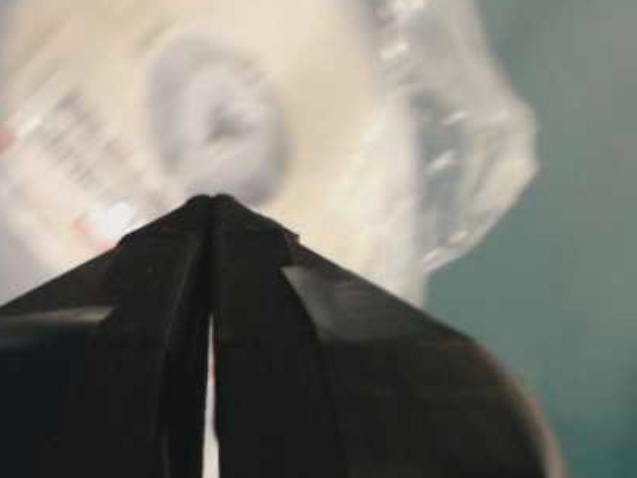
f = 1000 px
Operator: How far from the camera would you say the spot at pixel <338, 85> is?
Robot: 32.9cm
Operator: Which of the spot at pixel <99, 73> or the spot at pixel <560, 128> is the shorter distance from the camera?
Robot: The spot at pixel <99, 73>
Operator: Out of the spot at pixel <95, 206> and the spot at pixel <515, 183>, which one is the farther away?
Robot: The spot at pixel <515, 183>
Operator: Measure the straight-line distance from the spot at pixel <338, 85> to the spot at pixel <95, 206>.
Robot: 11.0cm
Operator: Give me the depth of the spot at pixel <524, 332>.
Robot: 40.8cm
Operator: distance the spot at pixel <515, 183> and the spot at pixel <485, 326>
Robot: 6.4cm
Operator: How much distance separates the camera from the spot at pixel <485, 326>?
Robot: 39.0cm
